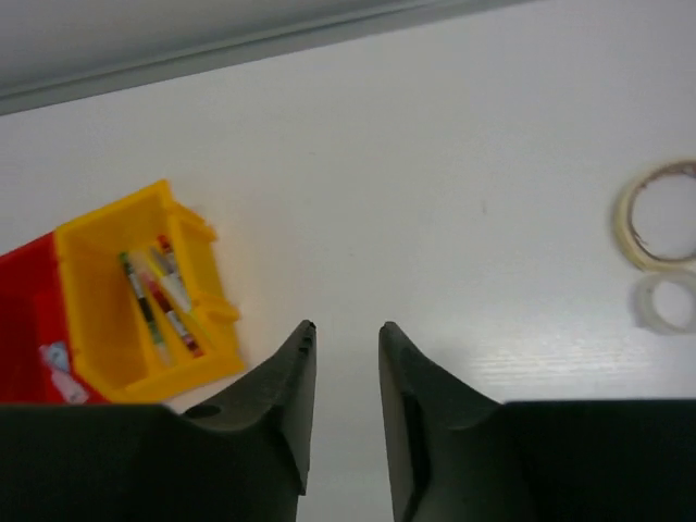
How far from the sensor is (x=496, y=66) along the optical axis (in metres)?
0.422

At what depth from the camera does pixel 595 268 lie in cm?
36.0

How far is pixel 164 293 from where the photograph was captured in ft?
1.405

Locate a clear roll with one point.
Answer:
[669,301]

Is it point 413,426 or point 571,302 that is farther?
point 571,302

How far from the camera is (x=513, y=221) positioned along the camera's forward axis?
38.3 cm

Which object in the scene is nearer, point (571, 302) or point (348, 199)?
point (571, 302)

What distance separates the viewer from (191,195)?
0.461 m

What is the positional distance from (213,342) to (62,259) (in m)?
0.162

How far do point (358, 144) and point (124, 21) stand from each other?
32.7 cm

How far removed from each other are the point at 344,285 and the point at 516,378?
0.169 meters

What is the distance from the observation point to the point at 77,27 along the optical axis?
1.657 feet

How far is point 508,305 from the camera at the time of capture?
1.207 feet

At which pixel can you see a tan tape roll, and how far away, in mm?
(658,213), 359 mm

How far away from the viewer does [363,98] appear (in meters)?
0.445

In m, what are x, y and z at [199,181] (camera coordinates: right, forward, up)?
(-0.167, 0.463, 0.090)

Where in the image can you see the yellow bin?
(103, 327)

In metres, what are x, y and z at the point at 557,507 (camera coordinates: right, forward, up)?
(0.014, 0.030, -0.017)

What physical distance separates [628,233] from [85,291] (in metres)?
0.475

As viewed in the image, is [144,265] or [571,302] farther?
[144,265]
